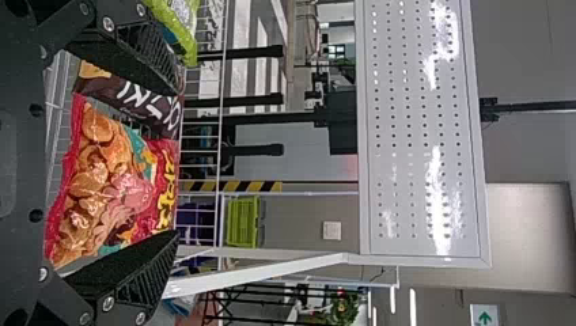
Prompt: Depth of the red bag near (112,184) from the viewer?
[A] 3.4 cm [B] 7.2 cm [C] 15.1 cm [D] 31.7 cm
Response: D

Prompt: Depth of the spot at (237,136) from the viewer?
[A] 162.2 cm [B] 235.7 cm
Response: B

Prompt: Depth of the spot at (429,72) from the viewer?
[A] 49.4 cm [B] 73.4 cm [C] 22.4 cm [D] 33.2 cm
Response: A

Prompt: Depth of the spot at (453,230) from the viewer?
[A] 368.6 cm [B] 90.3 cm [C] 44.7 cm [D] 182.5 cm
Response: C

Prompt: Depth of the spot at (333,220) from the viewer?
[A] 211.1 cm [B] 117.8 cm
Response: A

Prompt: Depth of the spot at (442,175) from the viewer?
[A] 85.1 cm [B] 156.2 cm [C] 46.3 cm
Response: C

